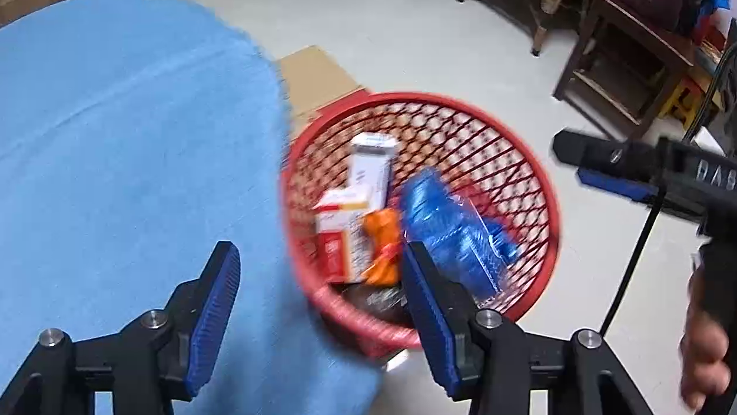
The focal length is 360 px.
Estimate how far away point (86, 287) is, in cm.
18.2
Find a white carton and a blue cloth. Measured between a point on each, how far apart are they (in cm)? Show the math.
White carton: pixel (369, 165), depth ~ 32.9 cm
Blue cloth: pixel (83, 118), depth ~ 27.8 cm
Offset in the image plane ~ 26.4 cm
Depth offset = 32.9 - 27.8 = 5.1 cm
Total distance = sqrt(offset in the image plane**2 + depth offset**2) = sqrt(26.4**2 + 5.1**2) = 26.9 cm
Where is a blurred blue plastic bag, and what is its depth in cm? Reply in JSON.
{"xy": [454, 230], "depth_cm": 27.4}
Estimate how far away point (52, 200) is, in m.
0.223
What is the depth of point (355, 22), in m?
1.490
